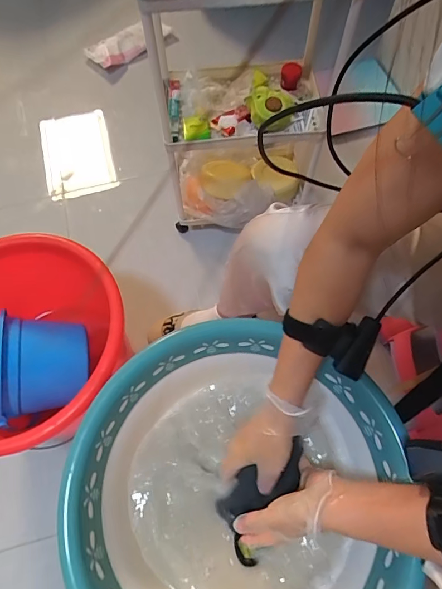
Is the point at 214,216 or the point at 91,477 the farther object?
the point at 214,216

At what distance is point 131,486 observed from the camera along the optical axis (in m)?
0.513

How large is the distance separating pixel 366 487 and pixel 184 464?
24.4 cm

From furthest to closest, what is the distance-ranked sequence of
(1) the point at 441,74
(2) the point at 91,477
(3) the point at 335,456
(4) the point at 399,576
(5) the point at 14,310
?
1. (5) the point at 14,310
2. (3) the point at 335,456
3. (2) the point at 91,477
4. (4) the point at 399,576
5. (1) the point at 441,74

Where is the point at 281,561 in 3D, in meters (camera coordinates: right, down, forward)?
(0.075, 0.329, 0.484)

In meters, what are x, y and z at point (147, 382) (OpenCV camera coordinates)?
(-0.091, 0.111, 0.490)

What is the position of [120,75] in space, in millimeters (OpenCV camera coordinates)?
(-360, -784, 1409)

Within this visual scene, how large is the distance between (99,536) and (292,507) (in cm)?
21.3

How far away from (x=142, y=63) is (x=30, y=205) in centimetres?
74.1

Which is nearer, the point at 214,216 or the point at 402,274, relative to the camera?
the point at 402,274

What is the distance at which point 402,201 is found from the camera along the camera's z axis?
29.9 cm

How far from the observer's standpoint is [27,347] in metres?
0.678

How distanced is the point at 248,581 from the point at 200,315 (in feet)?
1.642

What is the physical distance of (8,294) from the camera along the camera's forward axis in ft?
2.329

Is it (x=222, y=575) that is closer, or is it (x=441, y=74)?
(x=441, y=74)

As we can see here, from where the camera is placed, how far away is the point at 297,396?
1.432ft

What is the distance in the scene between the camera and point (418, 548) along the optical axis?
1.149ft

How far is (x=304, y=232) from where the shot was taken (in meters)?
0.449

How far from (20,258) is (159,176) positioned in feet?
1.965

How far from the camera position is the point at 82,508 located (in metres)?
0.419

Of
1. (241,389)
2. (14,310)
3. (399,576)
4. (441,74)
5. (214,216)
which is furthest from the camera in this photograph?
(214,216)

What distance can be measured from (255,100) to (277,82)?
173 millimetres

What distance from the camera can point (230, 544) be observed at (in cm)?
49.1
